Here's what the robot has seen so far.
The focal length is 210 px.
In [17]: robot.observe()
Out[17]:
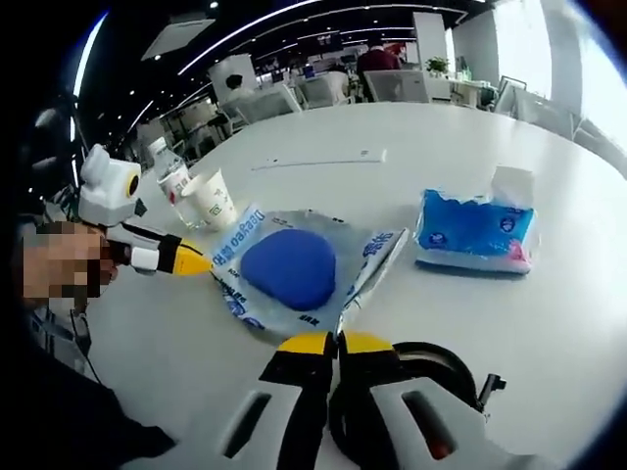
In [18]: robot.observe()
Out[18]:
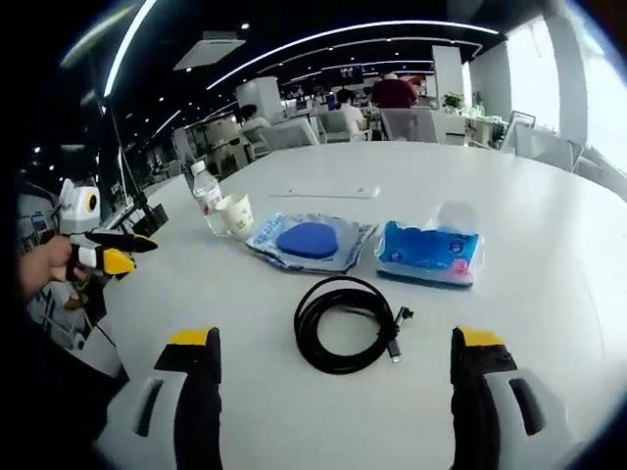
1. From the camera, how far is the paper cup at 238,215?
38.7 cm.
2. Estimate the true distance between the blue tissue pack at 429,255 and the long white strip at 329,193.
32.6 cm.
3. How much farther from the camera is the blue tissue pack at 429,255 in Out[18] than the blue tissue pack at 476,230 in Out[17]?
7.8 cm.
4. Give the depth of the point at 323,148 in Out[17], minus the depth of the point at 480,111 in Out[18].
-216.5 cm.
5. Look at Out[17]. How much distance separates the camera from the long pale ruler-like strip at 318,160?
40.7 cm.
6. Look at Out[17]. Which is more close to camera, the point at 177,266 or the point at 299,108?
The point at 177,266.
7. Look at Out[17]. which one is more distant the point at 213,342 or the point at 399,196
The point at 399,196.
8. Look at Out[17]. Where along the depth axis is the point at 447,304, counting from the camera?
16.5 cm.
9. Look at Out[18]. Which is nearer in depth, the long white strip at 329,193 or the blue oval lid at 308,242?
The blue oval lid.
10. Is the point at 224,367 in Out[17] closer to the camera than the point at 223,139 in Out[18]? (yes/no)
Yes.
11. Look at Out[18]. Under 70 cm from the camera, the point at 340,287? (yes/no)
Yes.
